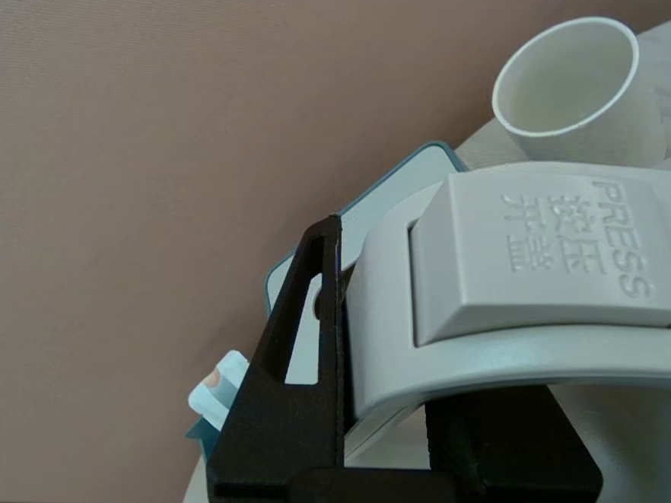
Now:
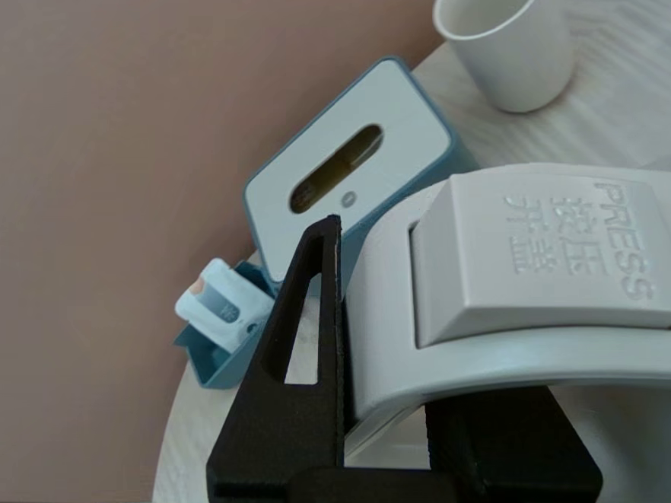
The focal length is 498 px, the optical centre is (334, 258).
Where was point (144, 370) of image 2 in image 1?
[159, 450]
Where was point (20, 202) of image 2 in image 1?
[22, 291]
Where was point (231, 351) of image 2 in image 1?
hidden
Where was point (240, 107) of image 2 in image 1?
[265, 188]
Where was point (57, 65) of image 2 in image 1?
[59, 153]
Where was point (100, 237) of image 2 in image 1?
[110, 323]
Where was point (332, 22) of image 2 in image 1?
[373, 96]
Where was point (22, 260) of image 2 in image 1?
[25, 348]
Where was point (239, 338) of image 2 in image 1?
hidden
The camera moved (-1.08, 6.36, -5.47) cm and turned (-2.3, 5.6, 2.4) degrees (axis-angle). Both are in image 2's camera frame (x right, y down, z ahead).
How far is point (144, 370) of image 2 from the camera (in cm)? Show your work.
Match in image 1: (159, 450)
Lens distortion: small
Corrected for the turn = (159, 450) rotated by (2.3, -5.6, -2.4) degrees = (114, 443)
Shift in y = 443 - 370 = 73 px
Pixels from centre = 443 - 258 = 185 px
Depth = (focal length · move down - pixels from centre · move ahead) / shift = (498 · 6.36 - 185 · (-5.47)) / 73 = (3167.28 - (-1011.95)) / 73 = 4179.23 / 73 = 57.2 cm
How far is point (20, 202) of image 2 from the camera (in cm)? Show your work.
Match in image 1: (22, 291)
Lens distortion: small
Corrected for the turn = (22, 291) rotated by (2.3, -5.6, -2.4) degrees = (-48, 288)
Shift in y = 288 - 202 = 86 px
Pixels from centre = 288 - 258 = 30 px
Depth = (focal length · move down - pixels from centre · move ahead) / shift = (498 · 6.36 - 30 · (-5.47)) / 86 = (3167.28 - (-164.1)) / 86 = 3331.38 / 86 = 38.7 cm
